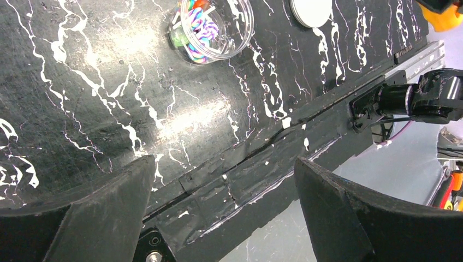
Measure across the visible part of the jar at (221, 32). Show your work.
Actual size ~ 10.0 cm
Endpoints: (168, 32), (253, 32)
Size in pixels = 253 - 168 = 85 px
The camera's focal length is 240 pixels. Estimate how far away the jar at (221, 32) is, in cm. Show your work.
Depth = focal length * actual size / size in pixels = 240 * 10.0 / 85 = 28.2 cm
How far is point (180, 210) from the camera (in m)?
0.324
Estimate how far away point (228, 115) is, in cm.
33.7
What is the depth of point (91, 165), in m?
0.262
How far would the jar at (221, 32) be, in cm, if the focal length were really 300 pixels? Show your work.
Depth = focal length * actual size / size in pixels = 300 * 10.0 / 85 = 35.3 cm
